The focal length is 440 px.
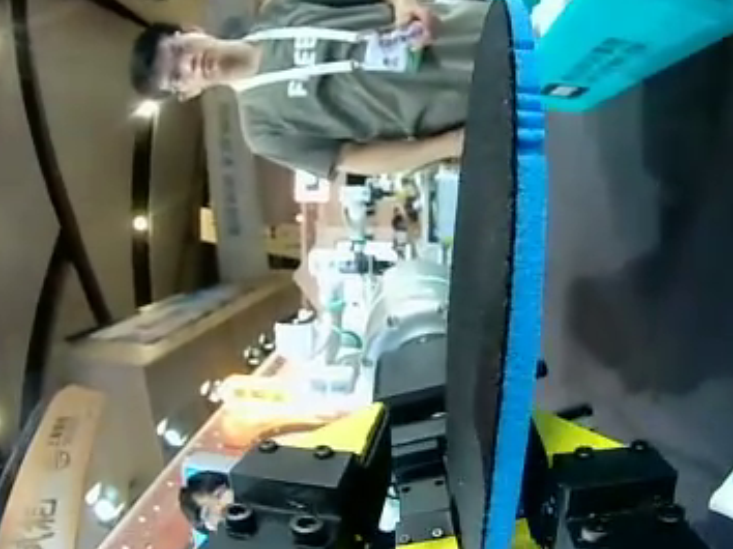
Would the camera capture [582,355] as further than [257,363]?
No

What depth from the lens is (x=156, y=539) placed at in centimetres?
283.6

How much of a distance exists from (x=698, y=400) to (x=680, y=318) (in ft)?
0.277

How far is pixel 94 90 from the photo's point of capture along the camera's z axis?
15.349 feet

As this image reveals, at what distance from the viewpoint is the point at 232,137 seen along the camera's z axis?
6463mm

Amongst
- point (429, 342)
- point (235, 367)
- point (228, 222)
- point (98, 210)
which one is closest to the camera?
point (429, 342)

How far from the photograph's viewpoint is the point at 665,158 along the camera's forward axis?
0.348 meters

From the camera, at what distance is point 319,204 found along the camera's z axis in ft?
21.889

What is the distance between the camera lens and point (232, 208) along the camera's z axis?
6952mm

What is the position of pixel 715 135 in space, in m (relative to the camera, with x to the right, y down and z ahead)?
(0.287, -0.116, 0.264)

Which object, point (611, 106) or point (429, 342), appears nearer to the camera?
point (429, 342)

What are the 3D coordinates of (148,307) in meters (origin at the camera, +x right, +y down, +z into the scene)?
(-3.518, 0.557, 6.339)

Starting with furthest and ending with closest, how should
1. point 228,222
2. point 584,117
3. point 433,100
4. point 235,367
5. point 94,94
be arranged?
point 228,222, point 235,367, point 94,94, point 433,100, point 584,117

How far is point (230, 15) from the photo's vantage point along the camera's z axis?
536.0 cm

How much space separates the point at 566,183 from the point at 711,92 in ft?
1.259

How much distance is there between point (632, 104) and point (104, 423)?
5.365m

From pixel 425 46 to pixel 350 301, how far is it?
41.18 inches

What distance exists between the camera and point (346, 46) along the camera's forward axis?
878 millimetres

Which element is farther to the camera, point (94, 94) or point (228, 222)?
point (228, 222)

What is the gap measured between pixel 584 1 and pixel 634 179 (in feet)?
0.825

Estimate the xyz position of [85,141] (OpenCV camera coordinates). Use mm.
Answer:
(-3833, -1623, 4740)

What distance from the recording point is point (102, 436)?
4.031 meters

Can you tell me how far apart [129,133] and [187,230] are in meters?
2.112
